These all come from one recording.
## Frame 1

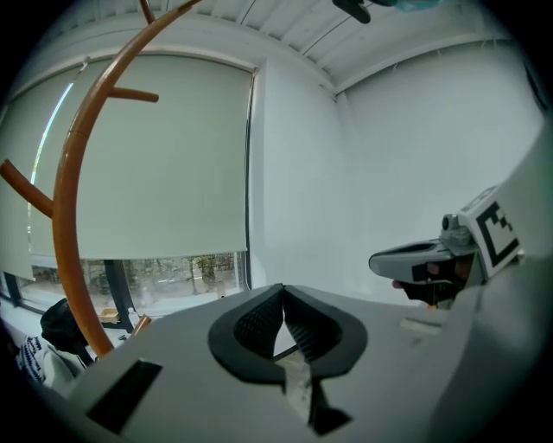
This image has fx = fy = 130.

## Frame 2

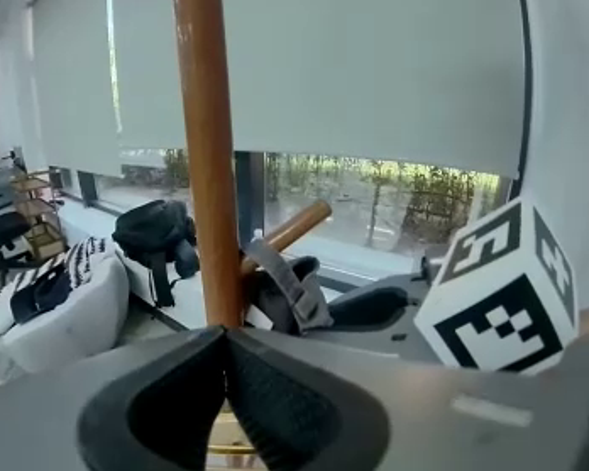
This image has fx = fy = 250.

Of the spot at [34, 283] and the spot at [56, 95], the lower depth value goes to the spot at [34, 283].
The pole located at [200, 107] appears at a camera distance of one hundred thirty-one millimetres.
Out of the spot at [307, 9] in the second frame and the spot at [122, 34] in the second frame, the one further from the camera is the spot at [122, 34] in the second frame.
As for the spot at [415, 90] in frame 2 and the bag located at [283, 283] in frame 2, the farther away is the spot at [415, 90] in frame 2.
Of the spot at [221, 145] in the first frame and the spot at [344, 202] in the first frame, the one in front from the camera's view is the spot at [221, 145] in the first frame.
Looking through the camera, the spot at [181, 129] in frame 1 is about six hundred sixteen millimetres away.
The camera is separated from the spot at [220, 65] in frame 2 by one hundred twenty-seven millimetres.
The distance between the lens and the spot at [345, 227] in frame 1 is one thousand two hundred five millimetres.
